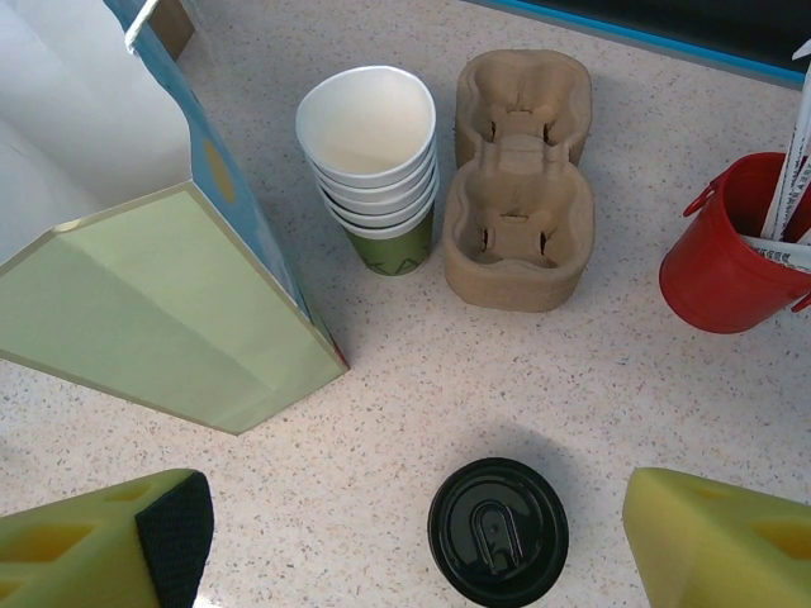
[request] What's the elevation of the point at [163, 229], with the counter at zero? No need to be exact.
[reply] 10 inches
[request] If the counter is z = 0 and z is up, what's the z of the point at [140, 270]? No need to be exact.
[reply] 9 inches
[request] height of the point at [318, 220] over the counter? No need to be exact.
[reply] 0 inches
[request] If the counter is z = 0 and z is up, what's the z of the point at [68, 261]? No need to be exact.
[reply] 10 inches
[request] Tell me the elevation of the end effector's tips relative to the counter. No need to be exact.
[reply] 12 inches
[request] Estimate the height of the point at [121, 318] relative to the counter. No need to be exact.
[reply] 8 inches
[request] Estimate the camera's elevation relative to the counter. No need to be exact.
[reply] 16 inches
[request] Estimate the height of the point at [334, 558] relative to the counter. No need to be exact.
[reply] 0 inches
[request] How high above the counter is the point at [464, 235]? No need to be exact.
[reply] 4 inches
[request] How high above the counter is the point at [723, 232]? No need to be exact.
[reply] 4 inches
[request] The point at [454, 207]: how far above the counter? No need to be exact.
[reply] 4 inches
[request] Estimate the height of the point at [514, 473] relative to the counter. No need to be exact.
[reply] 2 inches
